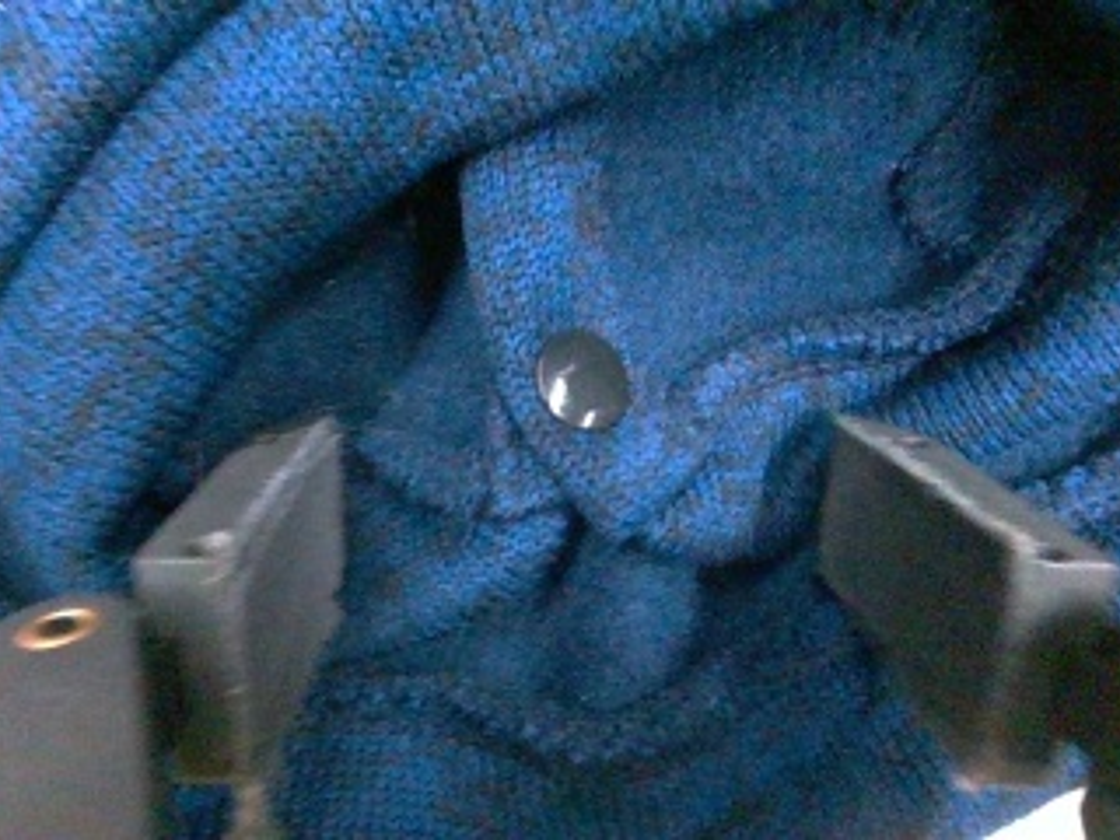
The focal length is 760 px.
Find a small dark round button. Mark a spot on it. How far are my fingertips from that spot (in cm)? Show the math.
Where the fingertips would meet: at (579, 470), depth ≈ 11.4 cm
Small dark round button: at (579, 372), depth ≈ 9.6 cm
Ahead = object depth - fingertip depth = 9.6 - 11.4 = -1.8 cm
Right of the fingertips ≈ -0.2 cm
Down from the fingertips ≈ -1.3 cm
Straight-line distance = √(ahead² + right² + down²) = √((-1.8)² + (-0.2)² + (-1.3)²) = 2.2 cm
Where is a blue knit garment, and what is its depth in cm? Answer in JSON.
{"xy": [173, 225], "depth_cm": 7.9}
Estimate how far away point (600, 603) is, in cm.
9.4
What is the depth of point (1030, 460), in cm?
8.9
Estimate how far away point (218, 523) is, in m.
0.066
